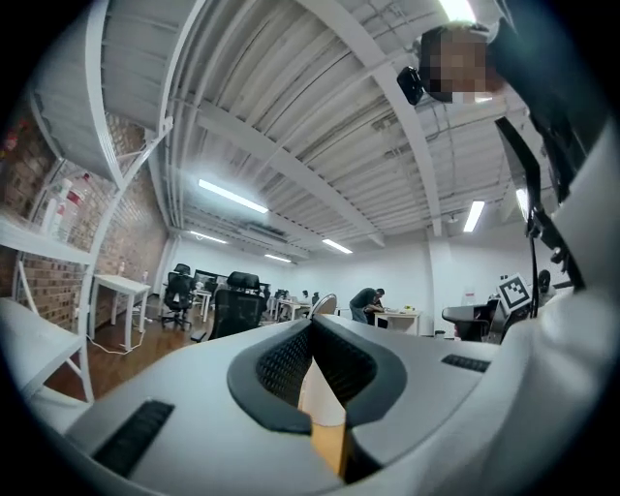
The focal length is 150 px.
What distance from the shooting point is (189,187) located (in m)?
2.572

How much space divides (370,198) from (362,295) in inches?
83.78

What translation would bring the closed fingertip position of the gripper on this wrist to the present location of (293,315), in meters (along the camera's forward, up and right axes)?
(3.933, -1.974, -0.556)

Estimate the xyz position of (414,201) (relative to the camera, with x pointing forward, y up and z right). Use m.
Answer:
(2.547, 0.922, 2.073)

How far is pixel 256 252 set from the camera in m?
4.891

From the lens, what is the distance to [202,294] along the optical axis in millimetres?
3049

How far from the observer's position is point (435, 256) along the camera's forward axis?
2.984m

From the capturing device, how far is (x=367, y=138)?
5.138 ft

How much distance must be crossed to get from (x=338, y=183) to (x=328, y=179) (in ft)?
0.637

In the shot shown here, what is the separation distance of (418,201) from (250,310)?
342.4 cm

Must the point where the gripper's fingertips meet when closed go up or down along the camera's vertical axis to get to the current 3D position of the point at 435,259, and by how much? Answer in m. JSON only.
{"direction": "down", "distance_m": 0.261}

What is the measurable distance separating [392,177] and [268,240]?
3636mm

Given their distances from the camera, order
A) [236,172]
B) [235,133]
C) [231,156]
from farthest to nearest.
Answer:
1. [236,172]
2. [231,156]
3. [235,133]

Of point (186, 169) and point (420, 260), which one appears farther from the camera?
point (420, 260)

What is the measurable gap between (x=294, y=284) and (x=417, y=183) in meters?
4.994

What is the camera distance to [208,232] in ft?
13.512

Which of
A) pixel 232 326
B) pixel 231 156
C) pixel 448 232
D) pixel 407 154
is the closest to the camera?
pixel 232 326

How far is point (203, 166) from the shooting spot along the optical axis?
2075mm

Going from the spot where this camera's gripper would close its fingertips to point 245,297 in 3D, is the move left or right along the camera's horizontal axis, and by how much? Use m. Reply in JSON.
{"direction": "left", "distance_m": 0.676}

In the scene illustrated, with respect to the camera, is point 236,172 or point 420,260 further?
point 420,260

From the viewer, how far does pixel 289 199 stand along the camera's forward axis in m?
2.974

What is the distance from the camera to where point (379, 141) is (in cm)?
158.1

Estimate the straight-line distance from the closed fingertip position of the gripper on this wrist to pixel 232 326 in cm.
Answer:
152.0

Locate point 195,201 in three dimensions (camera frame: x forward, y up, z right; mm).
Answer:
(3090, 1168, -2989)

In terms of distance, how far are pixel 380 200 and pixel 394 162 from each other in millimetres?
951

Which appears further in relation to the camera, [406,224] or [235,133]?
[406,224]

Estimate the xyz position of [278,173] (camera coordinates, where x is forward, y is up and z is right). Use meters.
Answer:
(2.321, 1.242, -0.568)
